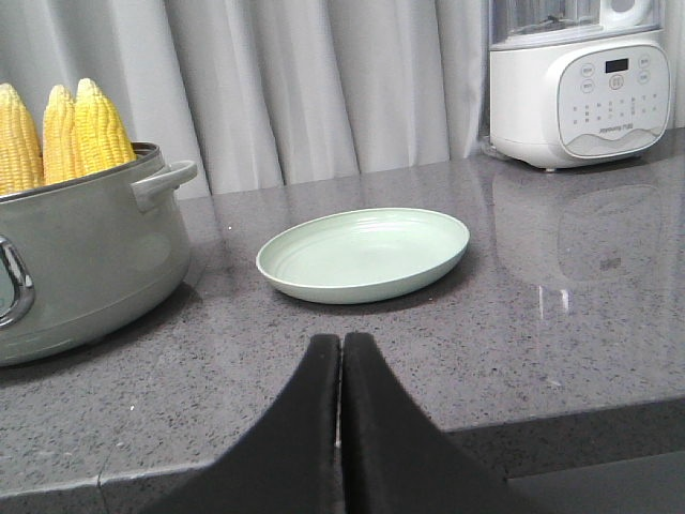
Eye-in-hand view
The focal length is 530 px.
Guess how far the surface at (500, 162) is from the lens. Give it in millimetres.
834mm
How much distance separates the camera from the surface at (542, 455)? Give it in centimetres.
30.1cm
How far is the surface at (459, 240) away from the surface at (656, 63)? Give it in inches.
15.8in
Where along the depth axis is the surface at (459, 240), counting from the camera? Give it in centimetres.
48.6cm
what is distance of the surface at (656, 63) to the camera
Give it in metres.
0.665m
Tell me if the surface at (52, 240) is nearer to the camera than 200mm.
no
